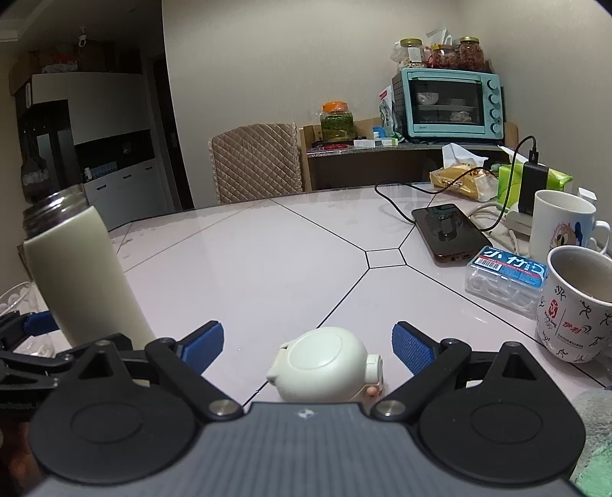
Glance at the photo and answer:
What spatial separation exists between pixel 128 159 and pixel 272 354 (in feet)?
10.40

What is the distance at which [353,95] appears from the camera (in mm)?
1187

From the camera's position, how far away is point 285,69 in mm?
1171

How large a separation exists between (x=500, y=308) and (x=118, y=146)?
324.4 centimetres

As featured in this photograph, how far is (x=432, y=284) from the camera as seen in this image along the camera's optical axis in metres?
0.28

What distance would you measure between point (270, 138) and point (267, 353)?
1188 mm

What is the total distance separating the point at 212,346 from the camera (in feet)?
0.38

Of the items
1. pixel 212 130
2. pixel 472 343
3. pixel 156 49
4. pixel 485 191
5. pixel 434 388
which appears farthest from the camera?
pixel 156 49

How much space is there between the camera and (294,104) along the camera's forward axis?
1.24 metres

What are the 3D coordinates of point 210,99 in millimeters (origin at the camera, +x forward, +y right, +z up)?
(1272, -512, 834)

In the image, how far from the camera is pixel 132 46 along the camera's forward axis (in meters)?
2.03

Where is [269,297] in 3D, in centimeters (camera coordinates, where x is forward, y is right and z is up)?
(30.2, -4.2, -4.2)

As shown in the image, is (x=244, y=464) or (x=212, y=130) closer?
(x=244, y=464)

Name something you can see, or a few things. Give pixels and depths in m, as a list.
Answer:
- white cap (324, 367): 0.151 m
- worktop (267, 268): 0.362 m

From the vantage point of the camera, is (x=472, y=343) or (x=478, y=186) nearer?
(x=472, y=343)

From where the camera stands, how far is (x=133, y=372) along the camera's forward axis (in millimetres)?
77

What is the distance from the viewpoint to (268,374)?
167 mm

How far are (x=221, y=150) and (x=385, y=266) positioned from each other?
1187 mm
